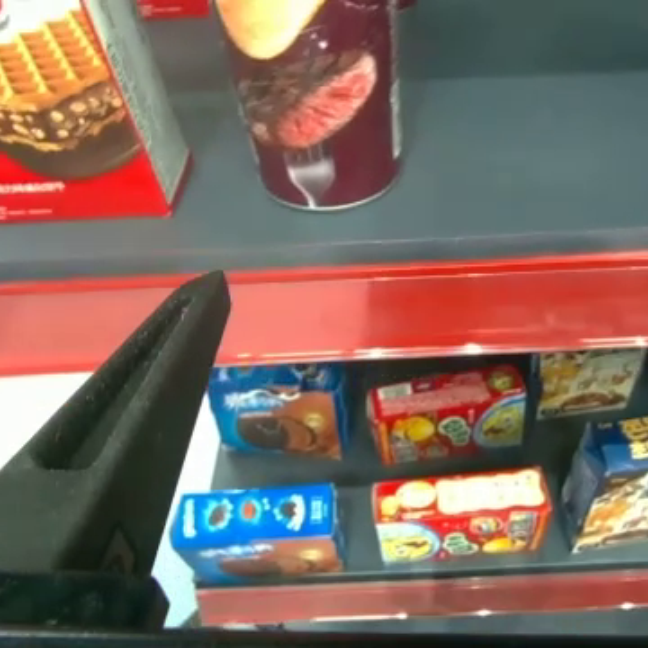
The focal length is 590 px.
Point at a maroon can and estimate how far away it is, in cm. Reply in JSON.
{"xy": [312, 47], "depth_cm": 19.5}
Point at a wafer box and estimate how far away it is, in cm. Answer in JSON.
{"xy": [8, 87], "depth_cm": 20.1}
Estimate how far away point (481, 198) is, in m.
0.24
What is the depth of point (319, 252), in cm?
22.9
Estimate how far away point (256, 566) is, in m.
0.48
